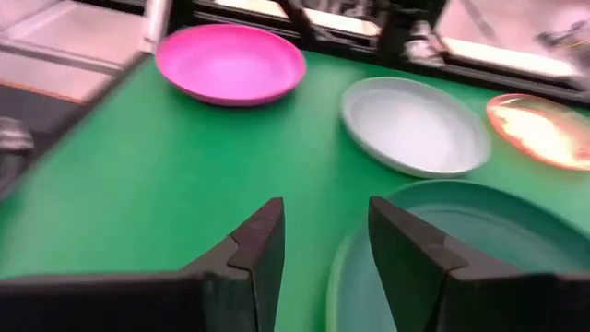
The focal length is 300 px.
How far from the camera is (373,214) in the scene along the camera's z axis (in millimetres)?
96

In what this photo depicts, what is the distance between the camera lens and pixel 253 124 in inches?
13.85

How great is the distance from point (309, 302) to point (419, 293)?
17.0 centimetres

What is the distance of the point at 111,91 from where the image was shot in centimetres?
35.7

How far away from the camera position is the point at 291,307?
219 mm

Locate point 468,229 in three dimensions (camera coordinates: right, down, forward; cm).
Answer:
(15.4, 5.4, 26.1)

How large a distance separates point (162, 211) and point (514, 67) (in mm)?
619

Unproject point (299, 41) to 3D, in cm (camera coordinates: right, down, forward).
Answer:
(1.0, -20.8, 49.3)

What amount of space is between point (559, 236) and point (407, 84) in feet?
0.870

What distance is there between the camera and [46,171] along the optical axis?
26.9cm

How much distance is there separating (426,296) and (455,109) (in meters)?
0.410

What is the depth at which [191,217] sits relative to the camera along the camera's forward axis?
25.8 cm

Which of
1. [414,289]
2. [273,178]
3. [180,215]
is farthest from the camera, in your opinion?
[273,178]

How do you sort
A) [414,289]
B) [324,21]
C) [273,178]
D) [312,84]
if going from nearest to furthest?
1. [414,289]
2. [273,178]
3. [312,84]
4. [324,21]

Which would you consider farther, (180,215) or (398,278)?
(180,215)

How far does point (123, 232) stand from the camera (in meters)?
0.240

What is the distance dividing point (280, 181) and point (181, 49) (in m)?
0.250

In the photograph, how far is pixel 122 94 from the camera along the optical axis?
35.6 centimetres

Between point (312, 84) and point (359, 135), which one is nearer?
point (359, 135)

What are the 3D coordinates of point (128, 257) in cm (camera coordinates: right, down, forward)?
(-12.5, 6.9, 22.6)

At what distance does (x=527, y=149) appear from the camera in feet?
1.269

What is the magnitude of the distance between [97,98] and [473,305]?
1.321 ft
